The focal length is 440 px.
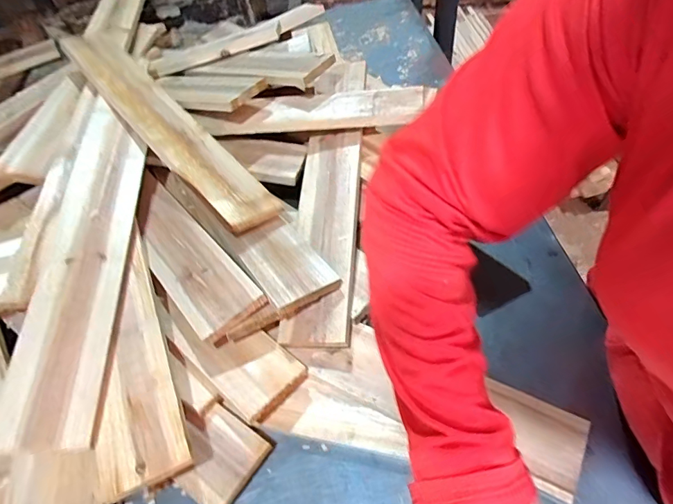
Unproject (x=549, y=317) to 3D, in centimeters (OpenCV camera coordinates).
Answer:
(26.1, 8.0, 53.5)

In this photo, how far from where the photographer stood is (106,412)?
416 mm

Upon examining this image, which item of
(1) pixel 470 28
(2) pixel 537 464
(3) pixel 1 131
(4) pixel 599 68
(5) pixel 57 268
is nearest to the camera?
(4) pixel 599 68

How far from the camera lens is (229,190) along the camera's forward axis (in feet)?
1.799

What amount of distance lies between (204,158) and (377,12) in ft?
2.268

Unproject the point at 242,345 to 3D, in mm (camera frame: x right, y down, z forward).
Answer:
(-105, 104, 489)

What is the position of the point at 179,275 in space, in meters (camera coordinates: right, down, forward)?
(-0.183, 0.028, 0.510)

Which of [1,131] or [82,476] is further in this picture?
[1,131]

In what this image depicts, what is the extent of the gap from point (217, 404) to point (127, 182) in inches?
12.57

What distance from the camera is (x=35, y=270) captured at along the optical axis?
48.2 centimetres

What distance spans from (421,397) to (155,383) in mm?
277

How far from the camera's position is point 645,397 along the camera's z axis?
0.363m

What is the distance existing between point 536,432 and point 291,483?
0.807 ft

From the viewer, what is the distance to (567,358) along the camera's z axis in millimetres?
515

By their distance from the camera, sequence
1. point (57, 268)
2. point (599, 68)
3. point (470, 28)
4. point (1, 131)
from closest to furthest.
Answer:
point (599, 68) → point (57, 268) → point (1, 131) → point (470, 28)

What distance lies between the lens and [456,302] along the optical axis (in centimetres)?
30.4

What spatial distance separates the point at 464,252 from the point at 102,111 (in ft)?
1.889

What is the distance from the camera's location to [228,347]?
1.592 ft

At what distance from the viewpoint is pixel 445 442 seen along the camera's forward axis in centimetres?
28.4

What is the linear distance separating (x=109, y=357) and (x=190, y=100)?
1.301 feet

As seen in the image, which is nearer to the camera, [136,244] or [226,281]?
[226,281]

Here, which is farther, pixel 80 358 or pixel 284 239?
pixel 284 239

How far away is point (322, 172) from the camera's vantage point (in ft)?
2.019
